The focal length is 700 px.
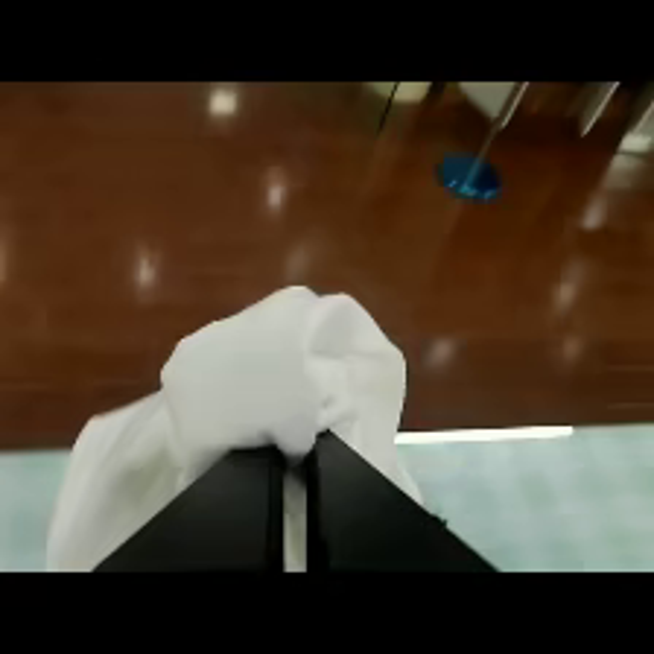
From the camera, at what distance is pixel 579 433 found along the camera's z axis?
2.841 ft

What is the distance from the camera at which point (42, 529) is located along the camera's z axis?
63.5 cm
